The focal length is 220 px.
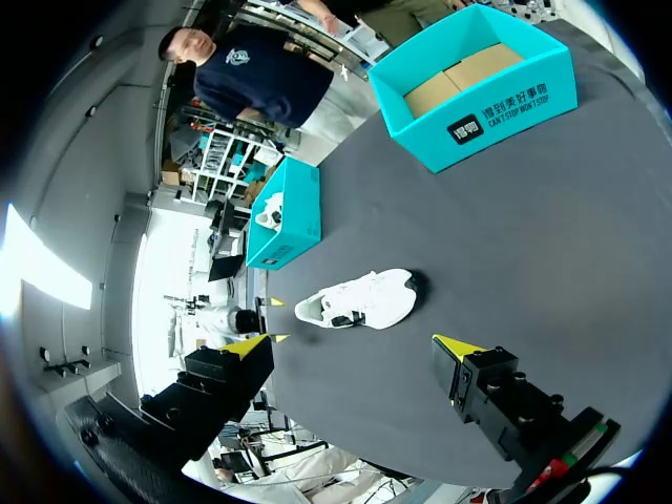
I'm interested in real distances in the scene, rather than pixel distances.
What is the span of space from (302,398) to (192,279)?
393.2 cm

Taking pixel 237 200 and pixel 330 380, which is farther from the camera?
pixel 237 200

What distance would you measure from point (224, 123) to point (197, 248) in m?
2.570

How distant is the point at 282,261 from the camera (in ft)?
2.710

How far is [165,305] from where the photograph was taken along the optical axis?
123.7cm

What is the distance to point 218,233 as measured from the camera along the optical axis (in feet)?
10.721

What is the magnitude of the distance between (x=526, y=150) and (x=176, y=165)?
512.2 centimetres

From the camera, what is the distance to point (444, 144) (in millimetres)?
324

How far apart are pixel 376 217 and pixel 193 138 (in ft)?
11.494

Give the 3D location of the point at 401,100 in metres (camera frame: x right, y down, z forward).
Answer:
(0.126, -0.408, 0.452)

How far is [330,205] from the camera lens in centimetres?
67.6

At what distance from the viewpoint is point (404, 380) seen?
386 mm

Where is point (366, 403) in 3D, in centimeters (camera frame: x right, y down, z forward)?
(3.4, 34.6, 44.3)

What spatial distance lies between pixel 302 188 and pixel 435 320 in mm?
570

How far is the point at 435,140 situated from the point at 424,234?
0.591 feet

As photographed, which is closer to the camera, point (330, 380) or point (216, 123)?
point (330, 380)

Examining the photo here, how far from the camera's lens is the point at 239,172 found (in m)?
3.612

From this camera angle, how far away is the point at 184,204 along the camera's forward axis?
3864 millimetres

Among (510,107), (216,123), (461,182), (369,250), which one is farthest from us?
(216,123)

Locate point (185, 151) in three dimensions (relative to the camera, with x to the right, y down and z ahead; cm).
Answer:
(-260.0, -166.1, 239.0)

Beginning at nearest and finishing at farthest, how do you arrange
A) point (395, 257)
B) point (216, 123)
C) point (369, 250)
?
1. point (395, 257)
2. point (369, 250)
3. point (216, 123)

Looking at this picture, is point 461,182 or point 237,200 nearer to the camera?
point 461,182

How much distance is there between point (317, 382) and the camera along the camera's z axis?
60.0cm
